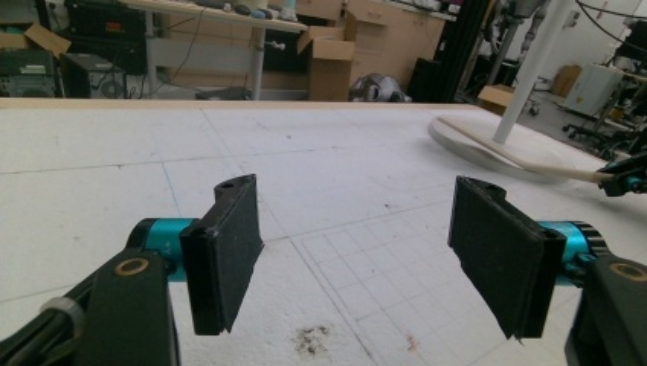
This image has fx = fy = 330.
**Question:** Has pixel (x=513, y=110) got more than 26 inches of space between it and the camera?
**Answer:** no

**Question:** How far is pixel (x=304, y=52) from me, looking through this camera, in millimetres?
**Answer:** 2661 millimetres

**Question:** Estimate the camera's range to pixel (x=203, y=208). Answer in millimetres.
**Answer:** 252 millimetres

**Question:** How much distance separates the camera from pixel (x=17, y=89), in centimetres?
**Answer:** 118.3 centimetres

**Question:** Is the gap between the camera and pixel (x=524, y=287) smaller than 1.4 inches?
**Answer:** no

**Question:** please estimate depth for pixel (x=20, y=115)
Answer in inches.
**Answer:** 12.7 inches

